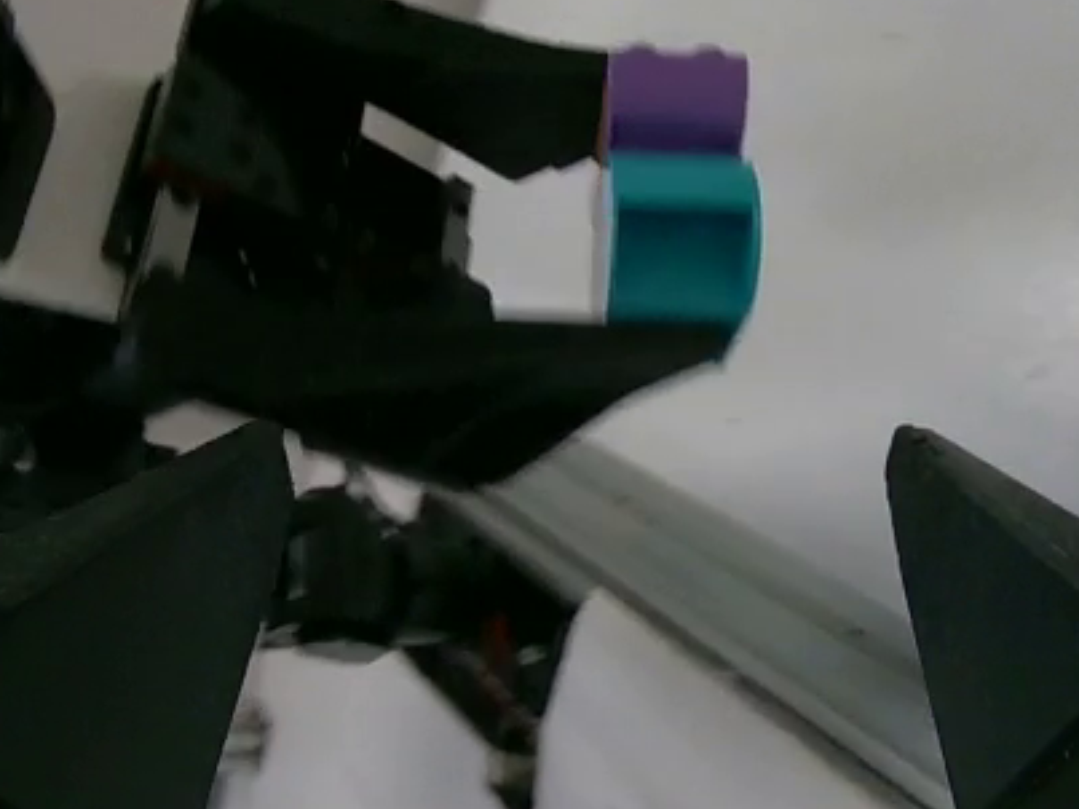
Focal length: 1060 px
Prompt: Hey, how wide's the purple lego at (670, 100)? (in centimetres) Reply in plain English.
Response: Somewhere near 3.0 cm.

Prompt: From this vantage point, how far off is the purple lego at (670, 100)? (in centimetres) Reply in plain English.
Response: 23.1 cm from the camera.

